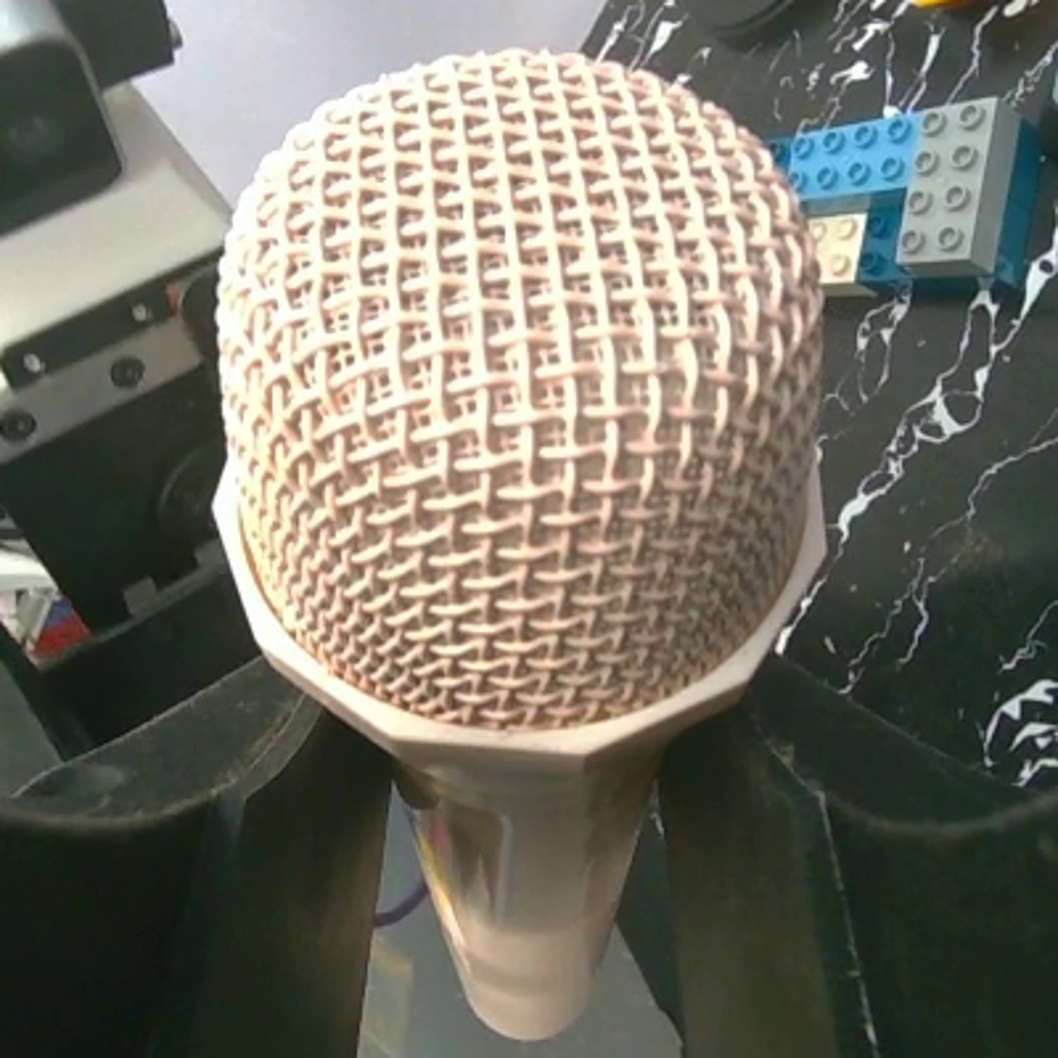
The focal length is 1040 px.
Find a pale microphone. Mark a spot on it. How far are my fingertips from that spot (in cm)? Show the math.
Where the fingertips would meet: at (527, 595), depth ≈ 14.9 cm
Pale microphone: at (522, 525), depth ≈ 6.7 cm
Forward = object depth − fingertip depth = 6.7 − 14.9 = -8.2 cm
Right of the fingertips ≈ 0.0 cm
Down from the fingertips ≈ -1.5 cm
Distance = √(forward² + right² + down²) = √((-8.2)² + 0.0² + (-1.5)²) = 8.3 cm
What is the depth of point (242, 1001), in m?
0.065
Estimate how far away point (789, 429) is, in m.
0.075
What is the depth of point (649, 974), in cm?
48.2
